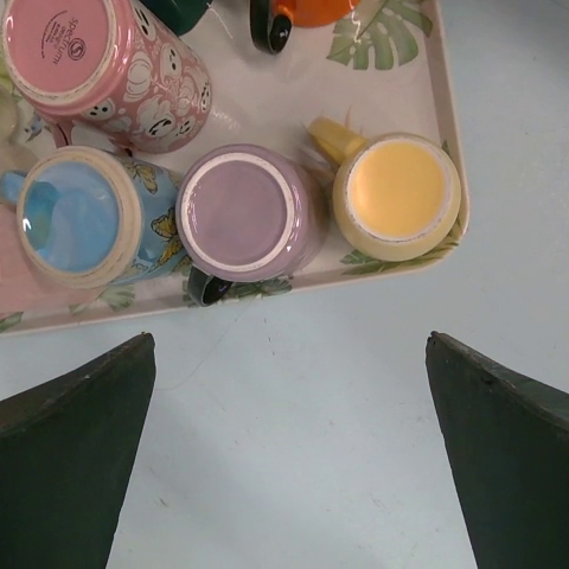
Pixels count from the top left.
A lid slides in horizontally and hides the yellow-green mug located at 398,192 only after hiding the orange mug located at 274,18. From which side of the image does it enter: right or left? left
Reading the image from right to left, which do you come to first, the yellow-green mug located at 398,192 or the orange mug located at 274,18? the yellow-green mug
